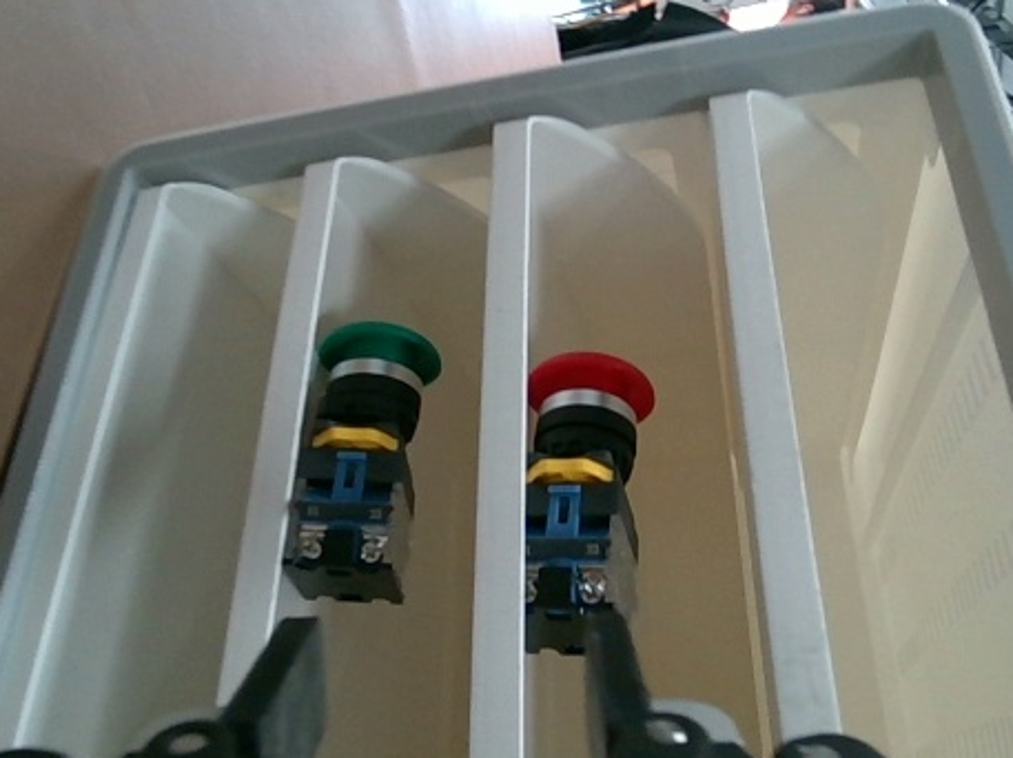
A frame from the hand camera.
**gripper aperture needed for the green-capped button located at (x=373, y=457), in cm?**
3.0

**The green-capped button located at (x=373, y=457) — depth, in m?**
0.237

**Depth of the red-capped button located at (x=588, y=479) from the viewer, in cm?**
22.0

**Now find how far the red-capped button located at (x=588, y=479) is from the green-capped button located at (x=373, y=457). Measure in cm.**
6.0

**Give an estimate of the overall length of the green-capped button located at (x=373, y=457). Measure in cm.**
8.0

